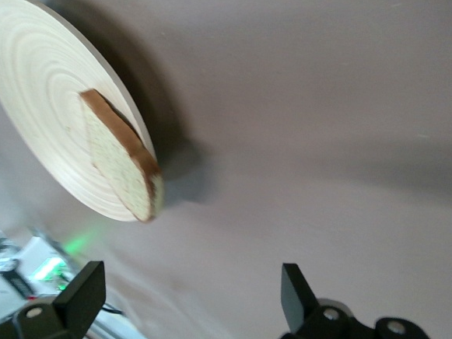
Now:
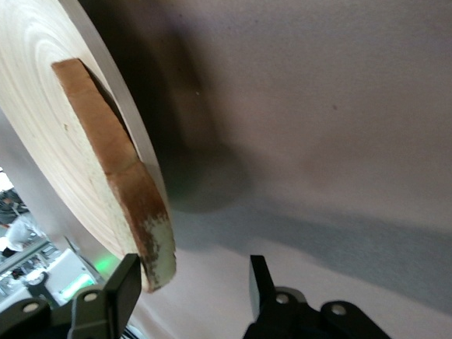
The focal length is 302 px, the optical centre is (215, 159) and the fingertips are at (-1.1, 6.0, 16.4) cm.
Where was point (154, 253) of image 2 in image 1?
[155, 194]
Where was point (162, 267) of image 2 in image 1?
[158, 203]
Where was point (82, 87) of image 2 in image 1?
[103, 108]
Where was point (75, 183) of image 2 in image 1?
[72, 169]
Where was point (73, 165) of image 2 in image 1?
[71, 156]
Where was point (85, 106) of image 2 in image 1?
[109, 119]
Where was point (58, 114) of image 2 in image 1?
[62, 120]
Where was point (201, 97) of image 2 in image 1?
[173, 114]
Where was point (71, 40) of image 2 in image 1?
[89, 76]
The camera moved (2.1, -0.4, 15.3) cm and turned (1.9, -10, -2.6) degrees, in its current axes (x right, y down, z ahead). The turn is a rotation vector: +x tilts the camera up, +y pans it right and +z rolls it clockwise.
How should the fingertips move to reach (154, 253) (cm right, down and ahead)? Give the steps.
Match in image 1: (155, 194)
Lens distortion: small
Without the rotation = (155, 194) rotated by (-1.9, 10, 2.6) degrees = (207, 202)
Parallax in x = 207 - 154 = 53 px
Pixels from centre = 207 - 215 = -8 px
Depth = (focal length × move right - pixels from centre × move ahead) / parallax = (302 × 2.1 - (-8) × 15.3) / 53 = (634.2 - (-122.4)) / 53 = 756.6 / 53 = 14.3 cm
Right of the camera = (x - centre x) × depth / focal length = (154 - 215) × 14.3 / 302 = -2.9 cm
Down from the camera = (y - centre y) × depth / focal length = (253 - 159) × 14.3 / 302 = 4.5 cm
From the fingertips = (right, down, depth) - fingertips = (-2.9, 4.5, 14.3) - (-1.1, 6.0, 16.4) = (-1.8, -1.5, -2.1) cm
If I closed now, would that point be between the fingertips? maybe
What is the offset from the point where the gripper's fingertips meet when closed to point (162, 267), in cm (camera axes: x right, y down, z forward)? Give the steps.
Match in image 1: (158, 203)
Lens distortion: small
Without the rotation = (158, 203) rotated by (-1.9, 10, 2.6) degrees = (209, 211)
Parallax in y = 211 - 267 = -56 px
Pixels from centre = 211 - 159 = 52 px
Depth = (focal length × move down - pixels from centre × move ahead) / parallax = (302 × (-0.4) - 52 × 15.3) / (-56) = (-120.8 - 795.6) / (-56) = -916.4 / (-56) = 16.4 cm
Right of the camera = (x - centre x) × depth / focal length = (162 - 215) × 16.4 / 302 = -2.9 cm
Down from the camera = (y - centre y) × depth / focal length = (267 - 159) × 16.4 / 302 = 5.9 cm
From the fingertips = (right, down, depth) - fingertips = (-2.9, 5.9, 16.4) - (-1.1, 6.0, 16.4) = (-1.8, -0.1, 0.0) cm
If I closed now, would that point be between the fingertips? yes
